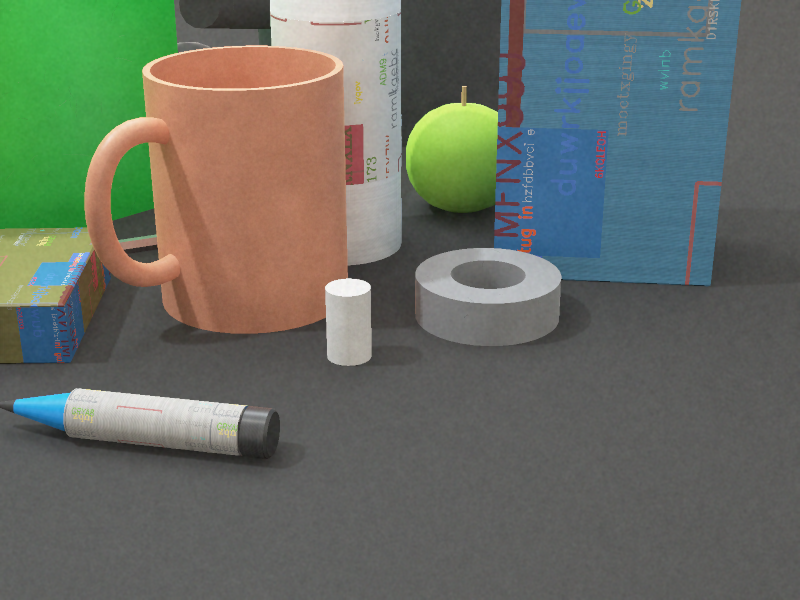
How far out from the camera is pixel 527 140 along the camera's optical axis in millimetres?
536

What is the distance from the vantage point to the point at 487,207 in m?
0.637

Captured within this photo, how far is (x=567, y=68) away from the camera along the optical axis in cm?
52.2

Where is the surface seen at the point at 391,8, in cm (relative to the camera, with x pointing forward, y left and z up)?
(54.5, 0.4, 13.0)

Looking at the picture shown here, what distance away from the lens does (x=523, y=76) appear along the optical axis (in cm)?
52.5

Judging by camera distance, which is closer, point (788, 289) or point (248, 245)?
point (248, 245)

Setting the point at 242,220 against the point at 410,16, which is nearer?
the point at 242,220

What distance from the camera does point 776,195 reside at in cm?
67.2

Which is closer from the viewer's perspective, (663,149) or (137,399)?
(137,399)

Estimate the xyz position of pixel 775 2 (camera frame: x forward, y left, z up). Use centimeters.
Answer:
(122.0, -37.7, 29.8)

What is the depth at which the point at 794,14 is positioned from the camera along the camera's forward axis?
116.1 centimetres

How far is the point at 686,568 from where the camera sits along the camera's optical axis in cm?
35.9

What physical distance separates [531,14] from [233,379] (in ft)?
0.650

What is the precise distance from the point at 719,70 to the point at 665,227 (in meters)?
0.073

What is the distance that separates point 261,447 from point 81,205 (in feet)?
0.856

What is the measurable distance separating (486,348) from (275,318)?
89 mm

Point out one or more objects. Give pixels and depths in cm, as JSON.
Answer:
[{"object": "marker", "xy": [156, 421], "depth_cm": 41.5}]

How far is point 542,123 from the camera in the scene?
0.532m
